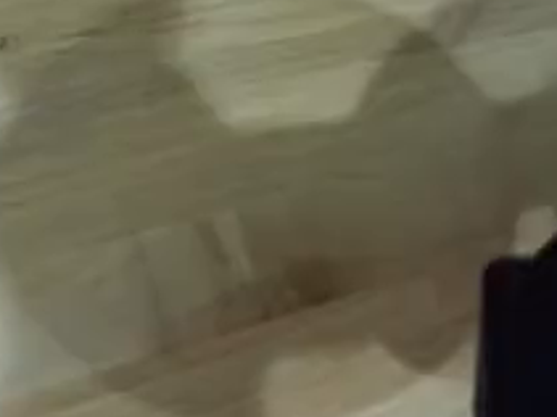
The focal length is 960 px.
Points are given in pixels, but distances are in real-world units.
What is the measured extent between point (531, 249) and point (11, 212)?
0.211 metres

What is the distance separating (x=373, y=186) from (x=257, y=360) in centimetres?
8.2

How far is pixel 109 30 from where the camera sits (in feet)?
1.179

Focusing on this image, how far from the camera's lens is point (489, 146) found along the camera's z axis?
1.338 ft

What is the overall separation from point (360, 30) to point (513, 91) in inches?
2.99

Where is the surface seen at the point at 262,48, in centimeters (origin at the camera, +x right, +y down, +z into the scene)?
(-0.5, -6.2, 37.6)

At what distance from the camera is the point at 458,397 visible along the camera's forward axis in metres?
0.411

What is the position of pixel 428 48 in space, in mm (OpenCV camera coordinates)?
(63, -67, 396)

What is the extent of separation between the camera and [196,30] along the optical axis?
1.208ft

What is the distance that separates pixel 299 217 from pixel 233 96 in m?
0.054

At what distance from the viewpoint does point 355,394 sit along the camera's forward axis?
398 millimetres

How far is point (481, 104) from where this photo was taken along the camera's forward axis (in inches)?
15.96

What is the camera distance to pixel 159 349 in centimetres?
37.4

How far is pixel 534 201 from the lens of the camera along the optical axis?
0.416 m

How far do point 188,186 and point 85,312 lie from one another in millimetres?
57

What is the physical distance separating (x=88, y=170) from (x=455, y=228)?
150 millimetres

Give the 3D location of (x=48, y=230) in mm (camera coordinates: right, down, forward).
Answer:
(-78, 7, 359)

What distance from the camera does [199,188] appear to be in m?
0.373
